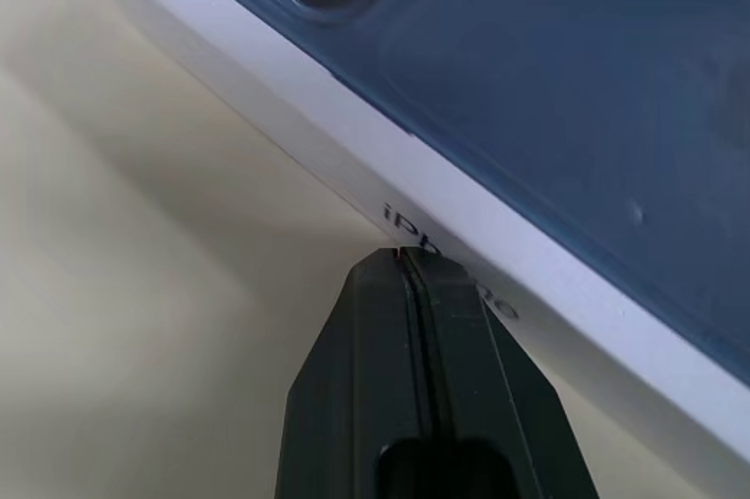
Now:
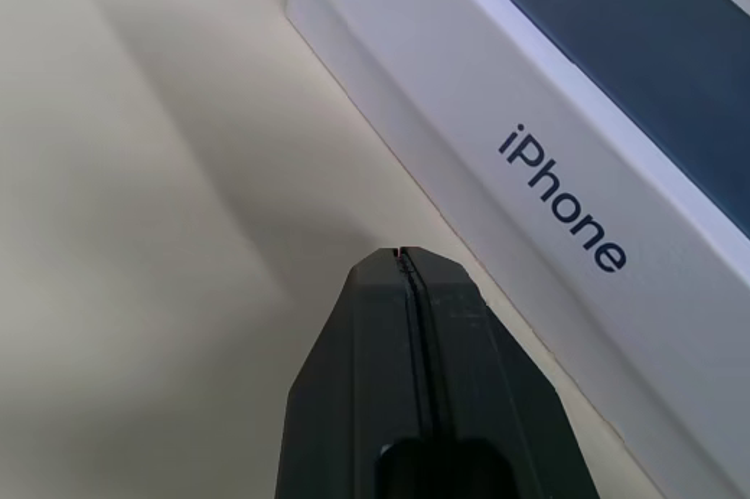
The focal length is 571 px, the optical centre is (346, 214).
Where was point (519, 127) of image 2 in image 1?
moved
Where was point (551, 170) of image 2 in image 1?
moved
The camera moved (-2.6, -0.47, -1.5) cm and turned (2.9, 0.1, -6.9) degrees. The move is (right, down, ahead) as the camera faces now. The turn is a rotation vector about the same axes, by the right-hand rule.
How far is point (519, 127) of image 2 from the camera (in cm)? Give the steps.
In image 1: it moved, so can't triangulate
Depth ≈ 9.5 cm
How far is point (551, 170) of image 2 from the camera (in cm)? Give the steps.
In image 1: it moved, so can't triangulate
Depth ≈ 9.2 cm
